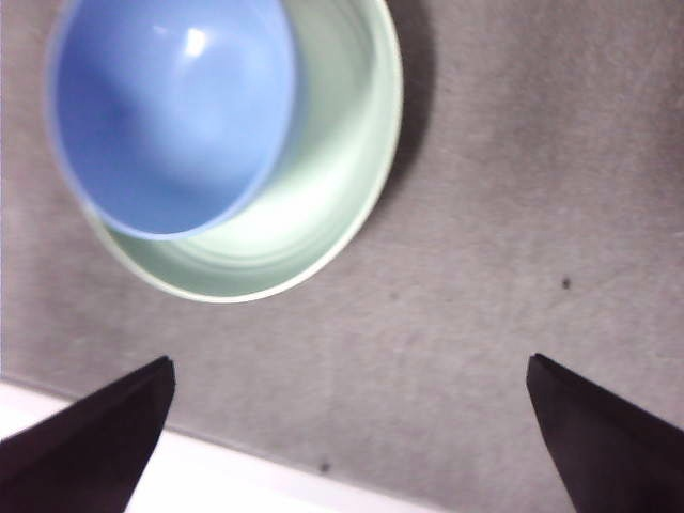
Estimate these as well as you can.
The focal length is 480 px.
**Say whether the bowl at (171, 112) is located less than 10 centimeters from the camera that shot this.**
no

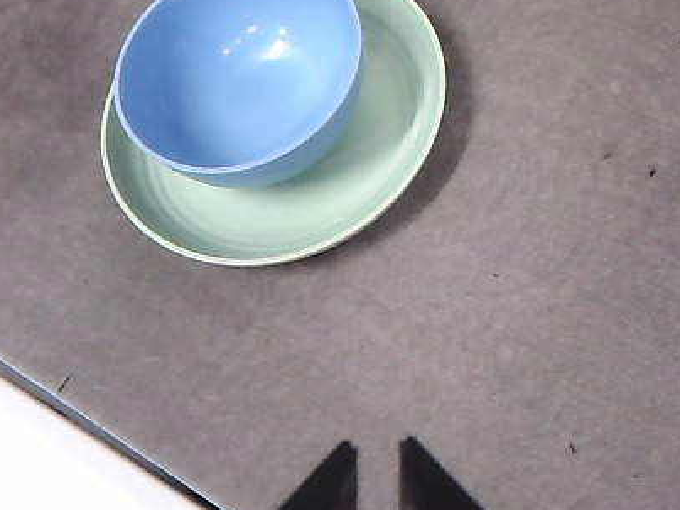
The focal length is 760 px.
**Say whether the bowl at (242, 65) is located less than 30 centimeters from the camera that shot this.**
no

